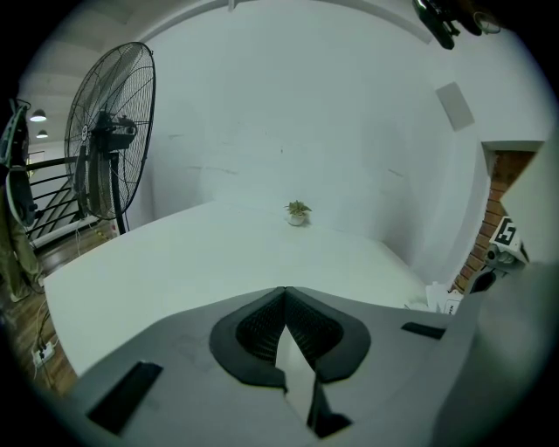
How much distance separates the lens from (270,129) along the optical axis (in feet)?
1.403

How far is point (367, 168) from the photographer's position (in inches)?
16.98

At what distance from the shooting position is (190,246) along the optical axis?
8.85 inches

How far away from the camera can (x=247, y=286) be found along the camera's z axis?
0.176 m

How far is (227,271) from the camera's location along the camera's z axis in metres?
0.194

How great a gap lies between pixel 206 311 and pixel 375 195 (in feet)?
1.959

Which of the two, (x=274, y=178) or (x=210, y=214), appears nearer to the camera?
(x=210, y=214)

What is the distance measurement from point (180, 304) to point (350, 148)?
60.8cm

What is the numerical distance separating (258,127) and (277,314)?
0.558m

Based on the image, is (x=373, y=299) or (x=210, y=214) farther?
(x=210, y=214)

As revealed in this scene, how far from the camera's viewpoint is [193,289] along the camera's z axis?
5.68 inches

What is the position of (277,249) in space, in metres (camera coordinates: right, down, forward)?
(-0.009, 0.058, 0.293)

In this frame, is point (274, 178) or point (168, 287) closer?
point (168, 287)

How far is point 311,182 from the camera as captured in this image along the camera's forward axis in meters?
0.474

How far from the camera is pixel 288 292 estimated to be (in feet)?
0.314

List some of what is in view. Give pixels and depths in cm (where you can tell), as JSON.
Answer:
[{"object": "plant", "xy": [297, 210], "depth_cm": 44.2}, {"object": "pedestal fan", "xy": [110, 140]}]

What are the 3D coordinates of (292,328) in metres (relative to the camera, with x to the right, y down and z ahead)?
(0.009, 0.085, 0.089)

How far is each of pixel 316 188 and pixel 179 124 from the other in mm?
693
